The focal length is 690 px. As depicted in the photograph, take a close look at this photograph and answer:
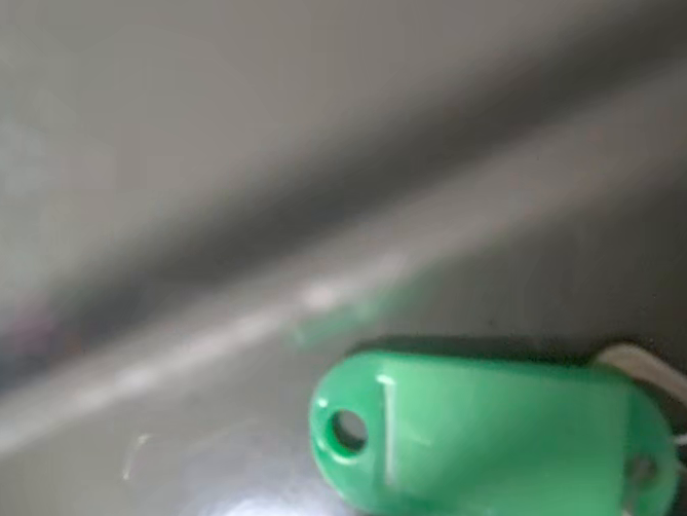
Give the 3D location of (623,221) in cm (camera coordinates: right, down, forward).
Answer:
(3.4, -0.4, 8.3)

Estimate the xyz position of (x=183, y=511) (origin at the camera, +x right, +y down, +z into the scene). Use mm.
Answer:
(-26, 39, 110)

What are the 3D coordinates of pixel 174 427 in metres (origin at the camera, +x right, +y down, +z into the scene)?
(-0.027, 0.026, 0.109)

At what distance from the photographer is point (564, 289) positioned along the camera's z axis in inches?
3.39

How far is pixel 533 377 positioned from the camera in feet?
0.27

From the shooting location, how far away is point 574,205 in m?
0.09

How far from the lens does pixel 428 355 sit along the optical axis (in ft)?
0.30

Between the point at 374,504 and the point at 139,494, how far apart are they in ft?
0.14

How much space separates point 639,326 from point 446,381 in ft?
0.08

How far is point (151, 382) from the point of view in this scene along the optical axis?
0.363 ft

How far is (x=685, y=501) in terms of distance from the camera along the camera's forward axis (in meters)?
0.08

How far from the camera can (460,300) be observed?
3.59 inches

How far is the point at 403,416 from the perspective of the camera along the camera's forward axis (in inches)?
3.52

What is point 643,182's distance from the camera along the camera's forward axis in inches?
3.25
